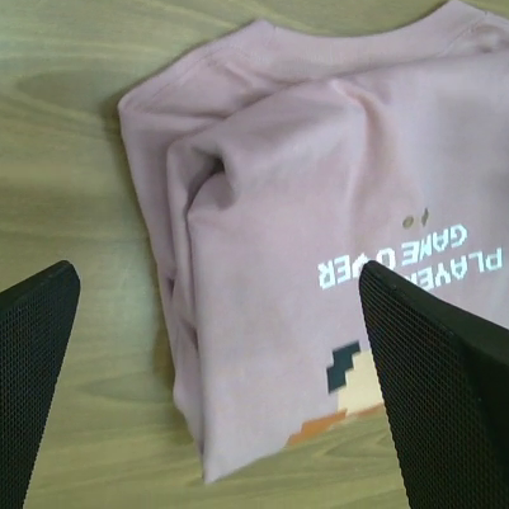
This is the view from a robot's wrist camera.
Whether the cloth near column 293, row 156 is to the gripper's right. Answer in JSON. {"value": true}
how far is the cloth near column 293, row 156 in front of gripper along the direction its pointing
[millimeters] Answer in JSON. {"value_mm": 85}
